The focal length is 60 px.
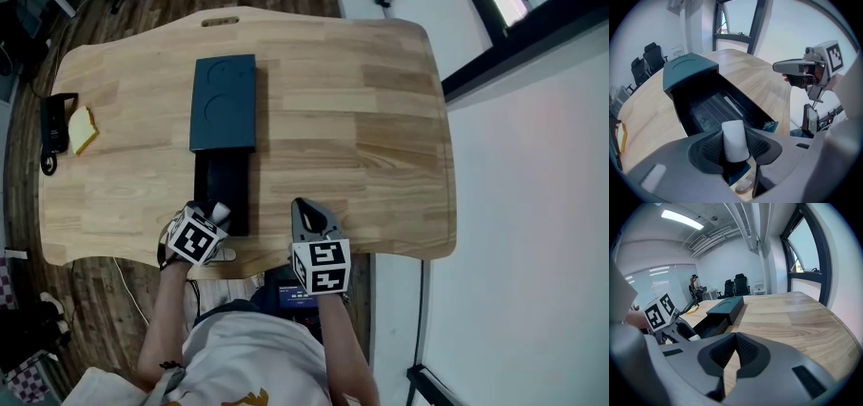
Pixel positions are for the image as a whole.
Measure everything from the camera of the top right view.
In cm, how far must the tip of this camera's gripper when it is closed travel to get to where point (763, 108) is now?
13.9

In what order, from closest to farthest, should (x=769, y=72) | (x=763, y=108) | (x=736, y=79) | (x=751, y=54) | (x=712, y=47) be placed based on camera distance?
(x=763, y=108)
(x=736, y=79)
(x=769, y=72)
(x=751, y=54)
(x=712, y=47)

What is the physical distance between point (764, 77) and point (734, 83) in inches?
8.17

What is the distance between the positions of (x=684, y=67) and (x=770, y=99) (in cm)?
36.6

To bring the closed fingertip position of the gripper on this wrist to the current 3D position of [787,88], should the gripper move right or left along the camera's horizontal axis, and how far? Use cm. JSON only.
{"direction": "right", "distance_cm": 33.7}

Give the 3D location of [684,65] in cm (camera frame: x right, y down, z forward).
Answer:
(-19.9, -13.9, 16.8)

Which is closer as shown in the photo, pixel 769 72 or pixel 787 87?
pixel 787 87

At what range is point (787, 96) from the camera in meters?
0.28

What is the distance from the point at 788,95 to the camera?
0.29m

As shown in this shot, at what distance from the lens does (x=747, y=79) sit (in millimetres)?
292

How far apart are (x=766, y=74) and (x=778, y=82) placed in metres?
0.10

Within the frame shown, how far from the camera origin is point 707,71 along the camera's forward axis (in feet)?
0.57

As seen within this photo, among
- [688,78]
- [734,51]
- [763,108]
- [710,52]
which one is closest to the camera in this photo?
[688,78]

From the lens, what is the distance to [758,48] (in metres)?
0.71

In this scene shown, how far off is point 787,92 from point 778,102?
149 mm

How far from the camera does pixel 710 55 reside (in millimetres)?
426

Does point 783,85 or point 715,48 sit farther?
point 715,48

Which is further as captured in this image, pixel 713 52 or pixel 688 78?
pixel 713 52

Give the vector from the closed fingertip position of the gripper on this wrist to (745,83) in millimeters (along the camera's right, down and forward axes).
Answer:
(33, -133, 158)

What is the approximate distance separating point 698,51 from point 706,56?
1272 millimetres

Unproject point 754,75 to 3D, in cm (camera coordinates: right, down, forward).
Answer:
(10.2, -14.6, 32.2)

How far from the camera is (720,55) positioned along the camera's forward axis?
44.3 centimetres

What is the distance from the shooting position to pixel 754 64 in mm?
426

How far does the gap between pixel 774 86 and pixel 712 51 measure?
0.66m

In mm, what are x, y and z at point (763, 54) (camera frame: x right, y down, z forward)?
(406, -702, 727)

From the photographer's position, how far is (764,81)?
1.022 feet
